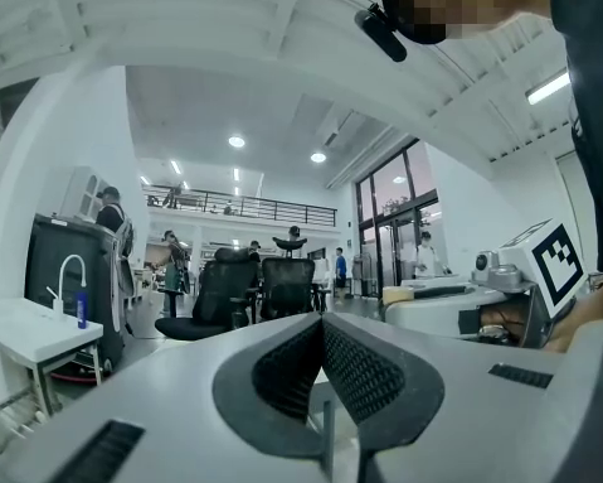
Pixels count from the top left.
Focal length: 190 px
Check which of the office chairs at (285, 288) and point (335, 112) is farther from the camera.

Point (335, 112)

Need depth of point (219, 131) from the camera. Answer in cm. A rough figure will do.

566 cm

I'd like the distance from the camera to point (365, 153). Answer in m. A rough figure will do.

5.56 m

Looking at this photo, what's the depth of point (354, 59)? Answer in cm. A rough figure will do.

117 cm

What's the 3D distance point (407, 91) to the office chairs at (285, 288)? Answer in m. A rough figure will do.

2.34 m

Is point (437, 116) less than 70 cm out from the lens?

No

